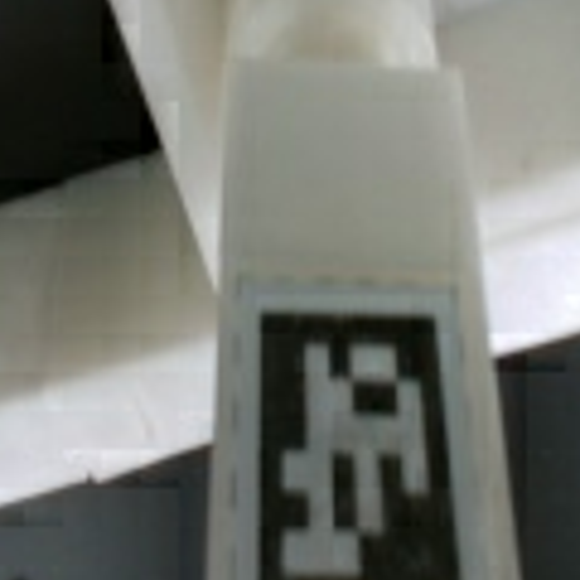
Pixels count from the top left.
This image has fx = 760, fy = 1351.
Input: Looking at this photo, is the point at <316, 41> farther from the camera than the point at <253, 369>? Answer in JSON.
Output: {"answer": true}
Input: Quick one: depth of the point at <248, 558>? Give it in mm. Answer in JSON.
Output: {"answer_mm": 74}
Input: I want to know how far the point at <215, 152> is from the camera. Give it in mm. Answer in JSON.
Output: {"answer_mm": 119}
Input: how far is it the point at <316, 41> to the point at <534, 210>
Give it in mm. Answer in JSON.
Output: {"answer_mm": 47}
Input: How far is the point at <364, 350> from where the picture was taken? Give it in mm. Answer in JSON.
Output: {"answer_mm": 82}
